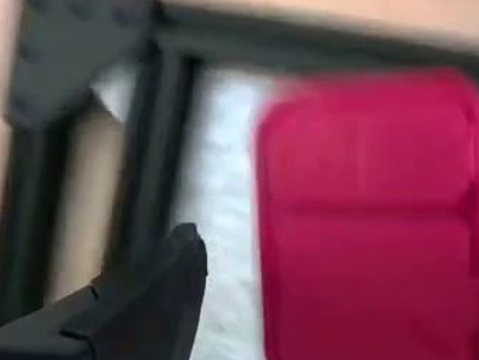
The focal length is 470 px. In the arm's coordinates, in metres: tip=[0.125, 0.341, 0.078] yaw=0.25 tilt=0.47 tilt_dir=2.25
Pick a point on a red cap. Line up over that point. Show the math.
Red cap: at (379, 235)
Spot straight below the gripper: (342, 249)
Offset right in the image ~ 0.008 m
Offset up in the image ~ 0.004 m
Image right, in the arm's axes = (cos(yaw), sin(yaw)) = (cos(0.25), sin(0.25)) = (0.969, 0.247)
Image up, in the arm's axes = (-sin(yaw), cos(yaw)) = (-0.247, 0.969)
Move = offset right * image right + offset up * image up = 0.008 * (0.969, 0.247) + 0.004 * (-0.247, 0.969) = (0.007, 0.006) m
Target = tip + move = (0.125, 0.341) + (0.007, 0.006) = (0.132, 0.347) m
Length of the move = sqrt(0.007**2 + 0.006**2) = 0.009 m
Lined up before the move (within 0.02 m)? 0.009 < 0.02, so yes
